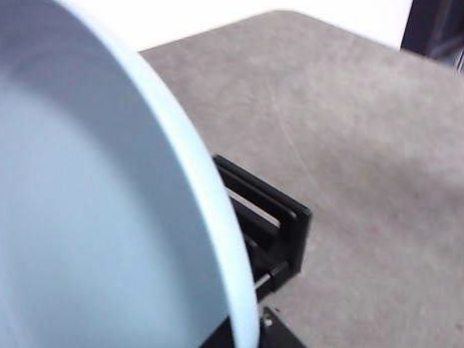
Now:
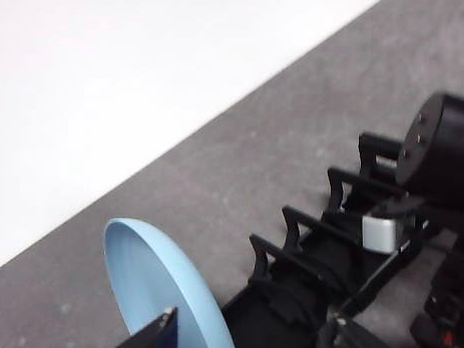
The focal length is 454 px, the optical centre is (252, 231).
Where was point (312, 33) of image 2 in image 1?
[179, 29]
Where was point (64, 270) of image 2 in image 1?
out of view
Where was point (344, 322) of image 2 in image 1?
on the gripper
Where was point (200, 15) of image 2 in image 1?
out of view
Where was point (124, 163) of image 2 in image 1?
out of view
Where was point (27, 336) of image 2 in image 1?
out of view
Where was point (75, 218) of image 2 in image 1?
out of view
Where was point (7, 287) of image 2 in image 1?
out of view
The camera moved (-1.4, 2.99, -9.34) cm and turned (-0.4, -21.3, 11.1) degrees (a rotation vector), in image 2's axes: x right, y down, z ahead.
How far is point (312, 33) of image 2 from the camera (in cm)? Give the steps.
In image 1: (179, 29)
Lens distortion: small
Without the rotation = (179, 29) rotated by (0.4, 21.3, -11.1) degrees = (310, 28)
Shift in y = 28 - 33 = -5 px, too small to triangulate
Depth: about 91.1 cm
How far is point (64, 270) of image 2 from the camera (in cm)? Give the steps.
In image 1: out of view, so can't triangulate
Depth: about 67.2 cm
